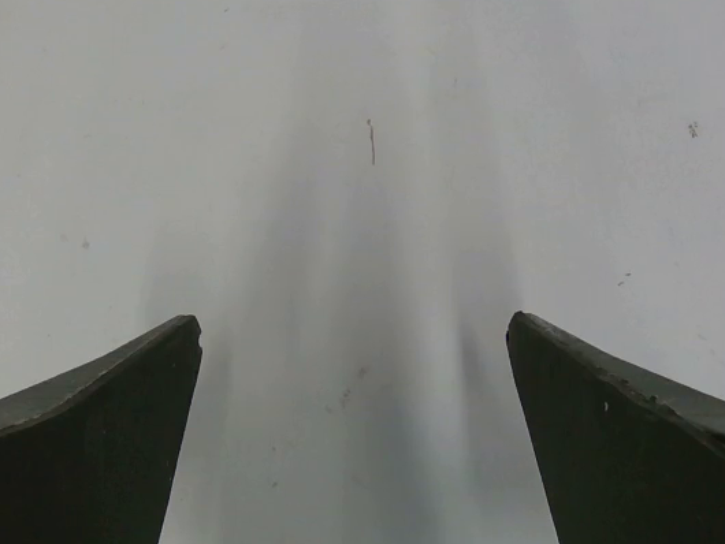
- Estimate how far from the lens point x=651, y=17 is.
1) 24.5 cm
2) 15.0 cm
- 1)
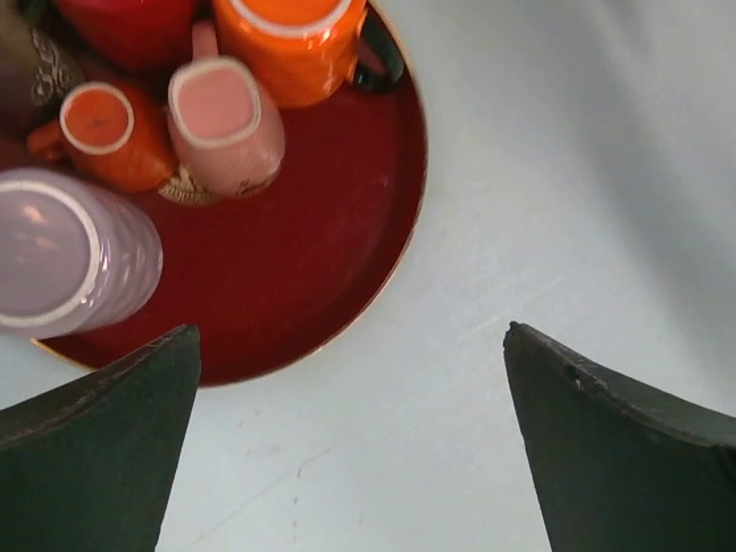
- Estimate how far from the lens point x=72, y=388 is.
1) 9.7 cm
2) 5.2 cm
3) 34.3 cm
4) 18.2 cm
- 1)
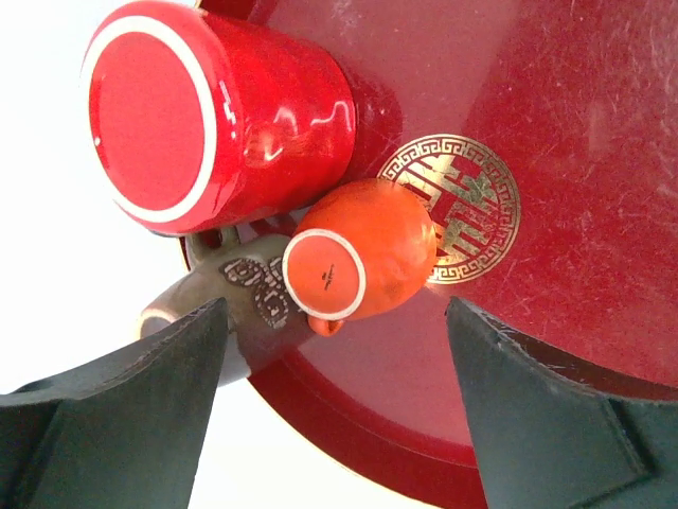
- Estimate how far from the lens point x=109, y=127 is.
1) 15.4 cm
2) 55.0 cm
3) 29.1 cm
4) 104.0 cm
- 1)
